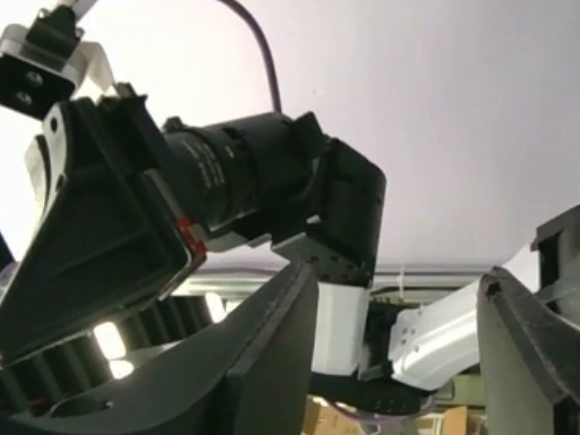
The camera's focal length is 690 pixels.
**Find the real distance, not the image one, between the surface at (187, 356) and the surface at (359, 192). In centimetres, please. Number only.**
35.5

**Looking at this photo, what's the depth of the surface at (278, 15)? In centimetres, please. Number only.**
75.4

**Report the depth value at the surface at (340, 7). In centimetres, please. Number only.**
72.9

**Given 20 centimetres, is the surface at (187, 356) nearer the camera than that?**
yes

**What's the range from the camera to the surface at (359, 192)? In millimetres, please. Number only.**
445

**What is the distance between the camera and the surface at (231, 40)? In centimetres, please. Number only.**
78.3

